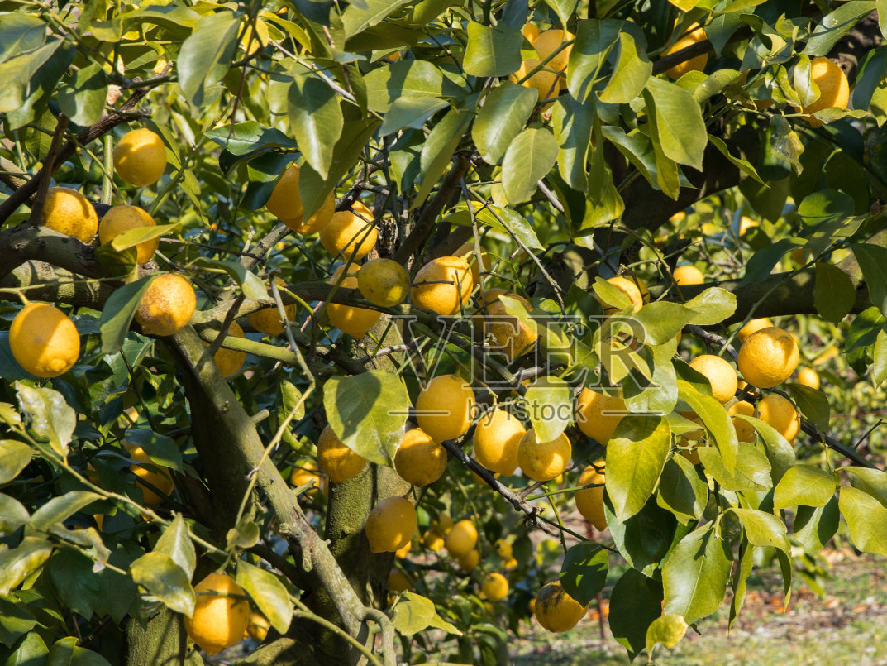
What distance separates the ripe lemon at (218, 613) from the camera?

1133 millimeters

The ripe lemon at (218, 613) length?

70 millimeters

